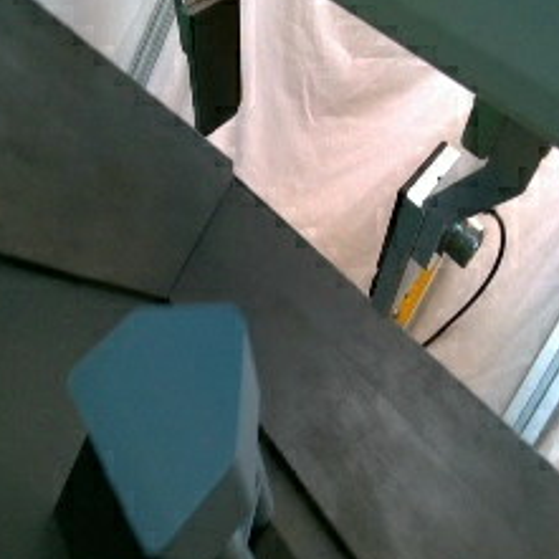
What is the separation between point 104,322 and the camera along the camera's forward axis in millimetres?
386

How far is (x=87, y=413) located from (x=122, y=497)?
0.03 m

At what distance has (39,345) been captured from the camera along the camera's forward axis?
299 mm

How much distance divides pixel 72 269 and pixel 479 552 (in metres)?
0.43

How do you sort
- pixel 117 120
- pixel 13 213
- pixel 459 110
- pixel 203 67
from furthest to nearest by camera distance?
pixel 459 110
pixel 117 120
pixel 13 213
pixel 203 67

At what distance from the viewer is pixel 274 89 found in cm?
78.4

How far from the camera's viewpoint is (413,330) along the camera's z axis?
57.3 cm

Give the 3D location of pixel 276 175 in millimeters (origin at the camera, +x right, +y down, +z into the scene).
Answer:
(-5, -147, 744)

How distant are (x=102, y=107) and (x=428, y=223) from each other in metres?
0.44

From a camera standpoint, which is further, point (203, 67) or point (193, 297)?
point (193, 297)

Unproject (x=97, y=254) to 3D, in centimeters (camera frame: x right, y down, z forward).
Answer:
(-19.7, -2.1, 42.1)

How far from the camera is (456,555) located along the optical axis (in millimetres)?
352

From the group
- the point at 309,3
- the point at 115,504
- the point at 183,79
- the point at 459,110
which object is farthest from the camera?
the point at 183,79

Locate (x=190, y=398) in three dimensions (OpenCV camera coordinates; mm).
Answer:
(-30, 30, 133)

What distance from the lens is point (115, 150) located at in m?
0.45

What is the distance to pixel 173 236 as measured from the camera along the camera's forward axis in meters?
0.52

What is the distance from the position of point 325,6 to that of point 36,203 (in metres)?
0.61

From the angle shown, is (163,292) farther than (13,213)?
Yes

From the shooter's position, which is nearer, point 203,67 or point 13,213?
point 203,67

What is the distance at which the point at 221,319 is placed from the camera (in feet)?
0.48

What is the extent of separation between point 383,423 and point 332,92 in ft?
1.60

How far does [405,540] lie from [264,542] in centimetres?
16.9

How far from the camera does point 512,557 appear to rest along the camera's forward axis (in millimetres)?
353
